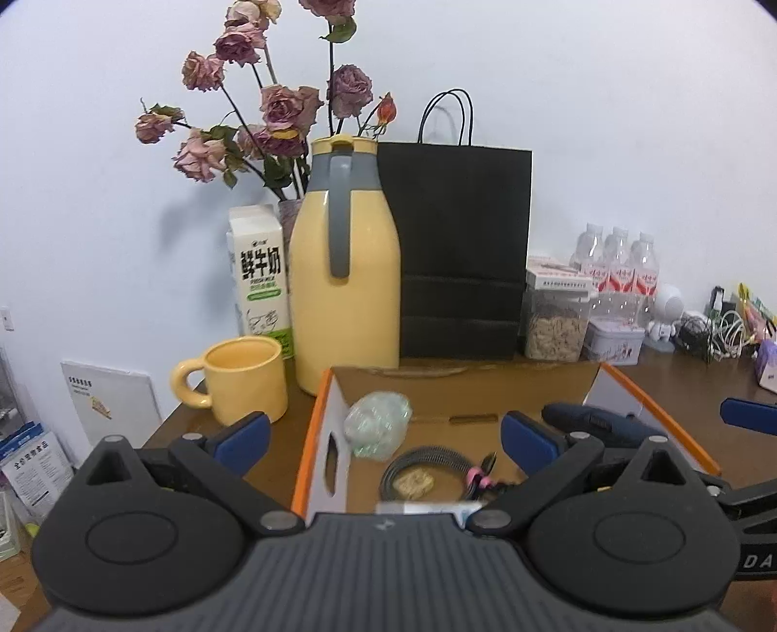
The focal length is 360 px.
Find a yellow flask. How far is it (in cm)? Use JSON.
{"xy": [347, 301], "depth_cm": 39.7}
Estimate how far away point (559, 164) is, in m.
0.55
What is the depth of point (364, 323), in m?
0.41
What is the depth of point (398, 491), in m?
0.29
